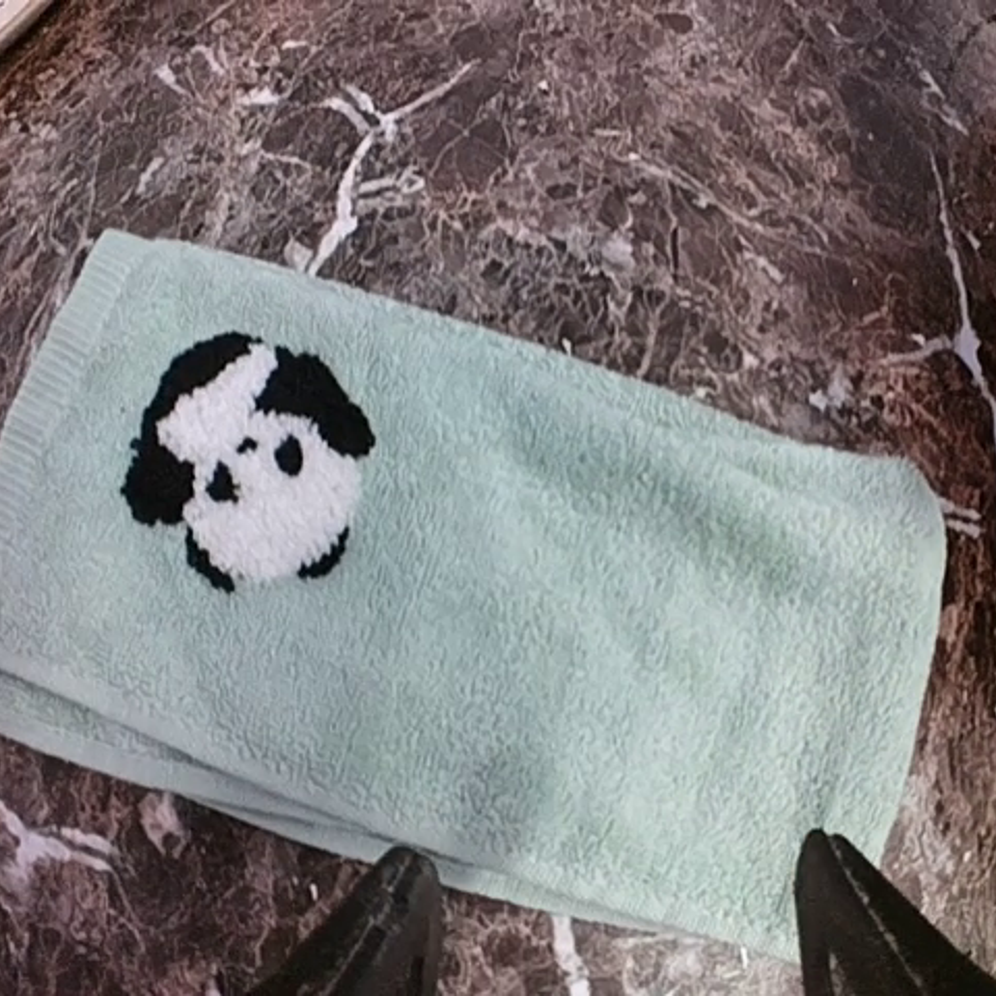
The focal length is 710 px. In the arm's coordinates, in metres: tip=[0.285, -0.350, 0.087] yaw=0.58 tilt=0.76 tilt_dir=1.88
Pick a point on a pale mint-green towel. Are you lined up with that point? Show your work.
Pale mint-green towel: at (360, 571)
Going straight down, the gripper lands at: (556, 824)
Gap right in the picture: about -0.044 m
Gap up in the picture: about 0.055 m
Picture right, in the arm's axes = (cos(yaw), sin(yaw)) = (cos(0.58), sin(0.58)) = (0.836, 0.548)
Picture up, in the arm's axes = (-sin(yaw), cos(yaw)) = (-0.548, 0.836)
Move = gap right * picture right + gap up * picture up = -0.044 * (0.836, 0.548) + 0.055 * (-0.548, 0.836) = (-0.067, 0.022) m
Goal = tip + move = (0.285, -0.350) + (-0.067, 0.022) = (0.218, -0.328) m
Distance to move = sqrt((-0.067)^2 + 0.022^2) = 0.071 m
Lined up (within 0.02 m)? 0.071 >= 0.02, so no
